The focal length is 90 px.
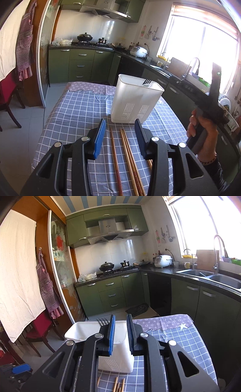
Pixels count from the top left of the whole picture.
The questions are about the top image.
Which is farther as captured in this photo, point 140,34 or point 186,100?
point 140,34

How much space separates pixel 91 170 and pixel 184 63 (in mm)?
1616

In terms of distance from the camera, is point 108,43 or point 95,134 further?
point 108,43

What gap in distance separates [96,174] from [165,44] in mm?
1985

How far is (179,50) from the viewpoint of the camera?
1.20 m

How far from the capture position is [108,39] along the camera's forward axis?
1927 millimetres

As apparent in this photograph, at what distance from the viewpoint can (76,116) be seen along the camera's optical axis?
11.61 inches

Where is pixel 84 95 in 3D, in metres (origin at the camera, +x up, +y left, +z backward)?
(0.013, 0.159, -0.401)

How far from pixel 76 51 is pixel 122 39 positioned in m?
1.30

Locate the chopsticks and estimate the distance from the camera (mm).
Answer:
(128,152), 234 mm

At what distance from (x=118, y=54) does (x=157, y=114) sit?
148.5cm

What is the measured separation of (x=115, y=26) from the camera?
1.80 meters

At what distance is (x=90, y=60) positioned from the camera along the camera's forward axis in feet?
5.14

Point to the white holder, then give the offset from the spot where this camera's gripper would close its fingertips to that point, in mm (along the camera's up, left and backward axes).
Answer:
(135, 104), offset (18, -48, -146)

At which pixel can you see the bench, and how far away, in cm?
(78, 108), 32.7 cm

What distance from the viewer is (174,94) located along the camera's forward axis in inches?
32.79

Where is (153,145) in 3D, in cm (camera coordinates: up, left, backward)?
(-4.2, -3.0, -7.2)

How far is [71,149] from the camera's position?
6.5 centimetres

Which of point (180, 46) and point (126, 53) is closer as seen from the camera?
point (180, 46)

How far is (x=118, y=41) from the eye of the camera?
6.818 feet
